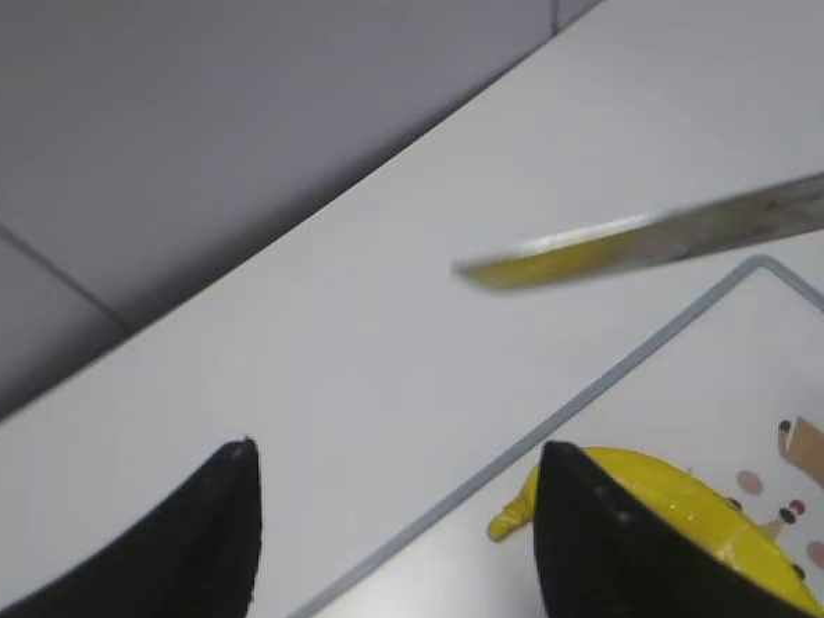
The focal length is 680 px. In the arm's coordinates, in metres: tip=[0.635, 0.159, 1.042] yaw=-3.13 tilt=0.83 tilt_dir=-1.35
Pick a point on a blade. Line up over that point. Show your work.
Blade: at (788, 209)
Where the gripper would land: (503, 597)
Offset right in the image ≈ 0.178 m
Offset up in the image ≈ 0.209 m
Image right, in the arm's axes = (cos(yaw), sin(yaw)) = (cos(-3.13), sin(-3.13)) = (-1.000, -0.012)
Image up, in the arm's axes = (-sin(yaw), cos(yaw)) = (0.012, -1.000)
Move = offset right * image right + offset up * image up = 0.178 * (-1.000, -0.012) + 0.209 * (0.012, -1.000) = (-0.175, -0.211) m
New position = tip + move = (0.635, 0.159) + (-0.175, -0.211) = (0.460, -0.052) m
Distance to move = sqrt((-0.175)^2 + (-0.211)^2) = 0.274 m
Already lined up (within 0.02 m)? 0.274 >= 0.02, so no
